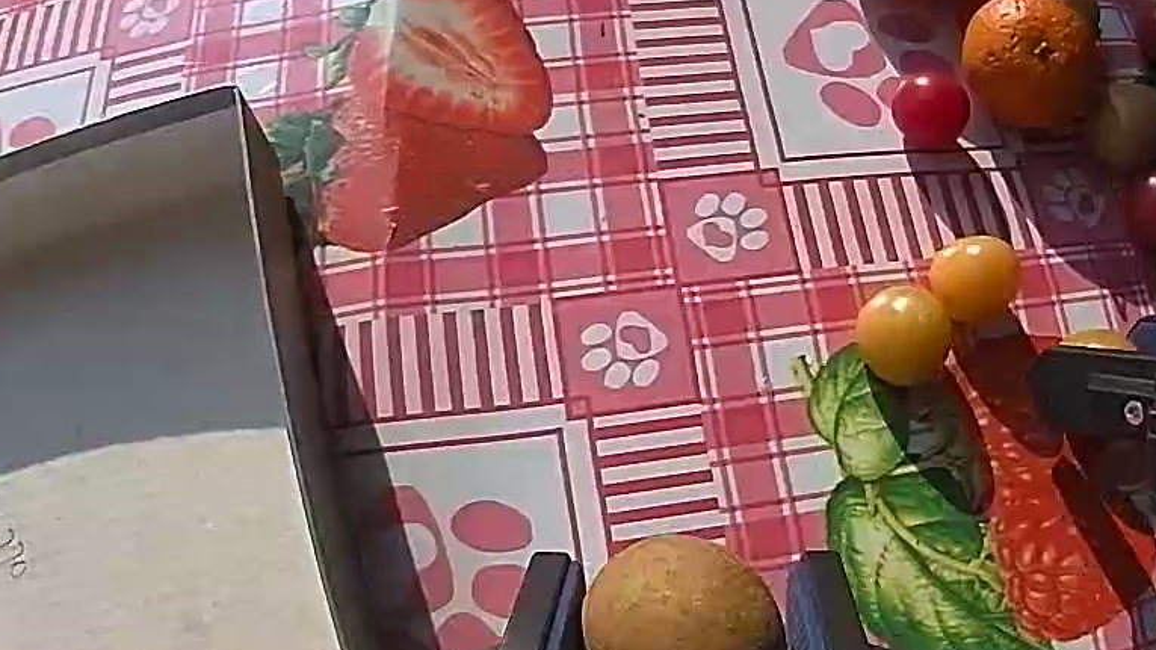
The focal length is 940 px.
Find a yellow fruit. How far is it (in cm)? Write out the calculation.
Position in the image: (899, 333)
Opposite edges: (903, 286), (903, 384)
Size in pixels = 384 - 286 = 98 px
Physical size ~ 2.2 cm
Depth = focal length * physical size / size in pixels = 940 * 2.2 / 98 = 21.1 cm
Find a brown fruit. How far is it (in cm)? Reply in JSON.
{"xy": [680, 626], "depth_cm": 10.4}
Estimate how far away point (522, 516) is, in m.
0.197
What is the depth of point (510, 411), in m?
0.204
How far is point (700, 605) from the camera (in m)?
0.105
